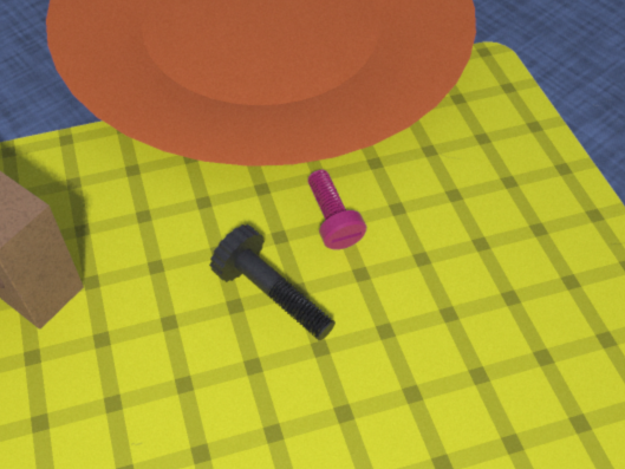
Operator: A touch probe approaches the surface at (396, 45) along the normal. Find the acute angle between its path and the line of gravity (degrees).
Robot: 20
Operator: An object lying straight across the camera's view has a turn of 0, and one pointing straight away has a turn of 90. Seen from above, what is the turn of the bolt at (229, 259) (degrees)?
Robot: 43
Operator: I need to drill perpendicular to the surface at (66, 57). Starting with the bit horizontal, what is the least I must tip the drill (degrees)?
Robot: 80
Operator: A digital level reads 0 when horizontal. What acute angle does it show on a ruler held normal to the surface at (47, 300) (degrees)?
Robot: 0
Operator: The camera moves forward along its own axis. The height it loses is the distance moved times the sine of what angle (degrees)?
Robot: 56
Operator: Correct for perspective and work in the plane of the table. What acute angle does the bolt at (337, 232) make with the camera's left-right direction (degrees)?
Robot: 70
